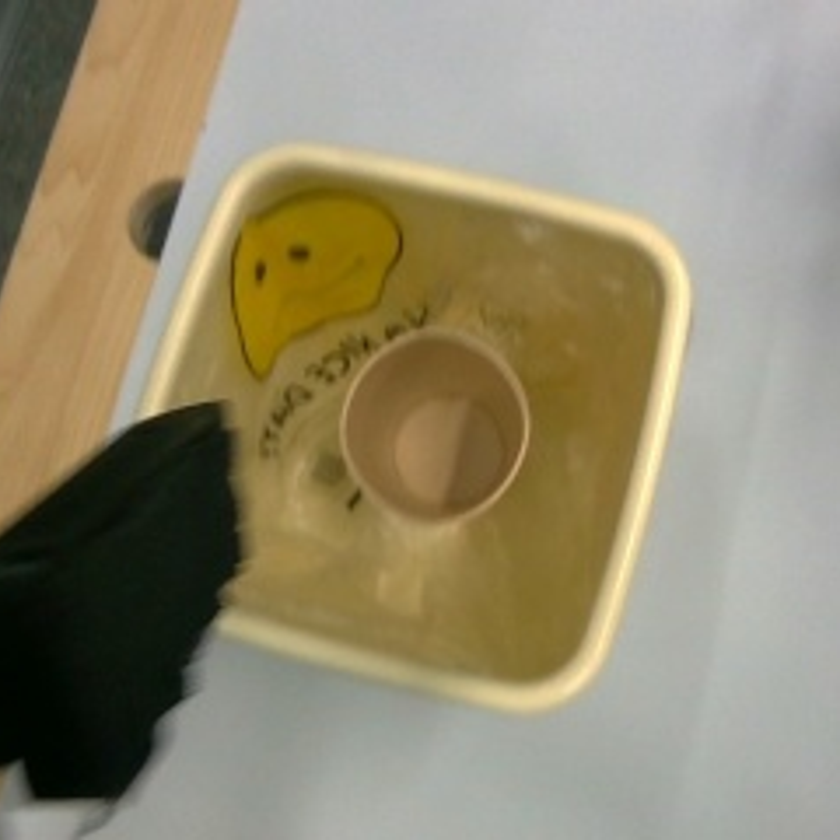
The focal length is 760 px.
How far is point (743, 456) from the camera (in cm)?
37.0
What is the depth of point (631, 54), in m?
0.407
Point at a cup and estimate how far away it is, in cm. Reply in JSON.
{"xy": [435, 414], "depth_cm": 35.9}
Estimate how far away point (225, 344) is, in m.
0.269
